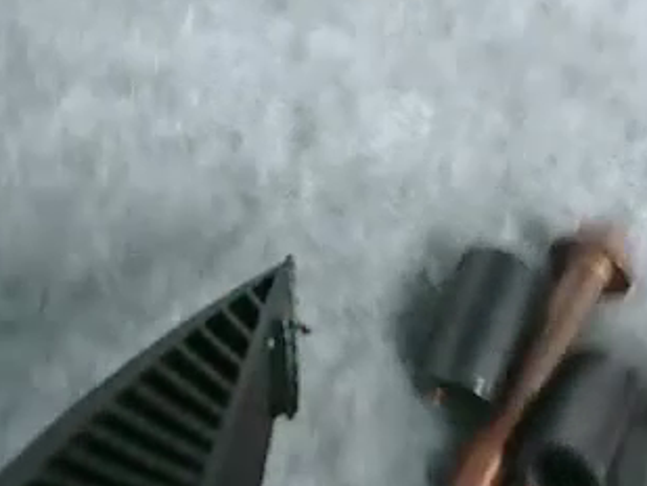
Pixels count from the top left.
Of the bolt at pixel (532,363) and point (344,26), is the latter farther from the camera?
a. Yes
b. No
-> a
